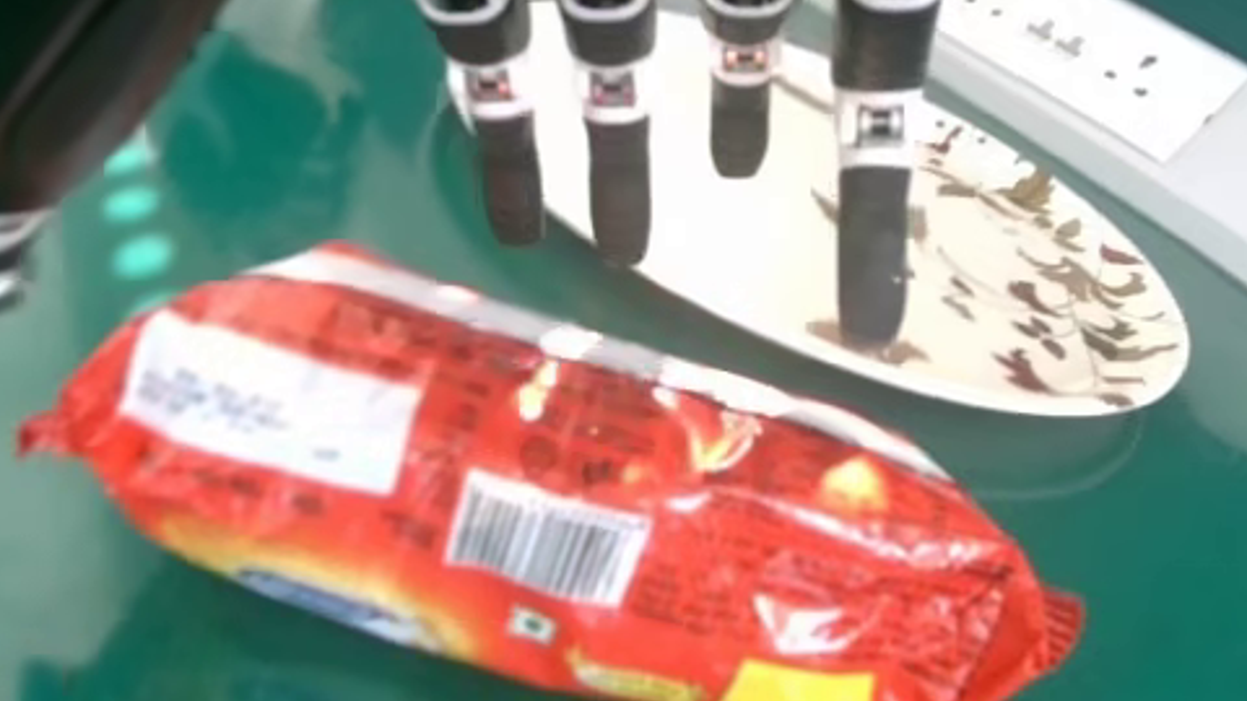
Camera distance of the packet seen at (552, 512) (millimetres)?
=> about 127 millimetres
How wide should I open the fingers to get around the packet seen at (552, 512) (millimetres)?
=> about 54 millimetres
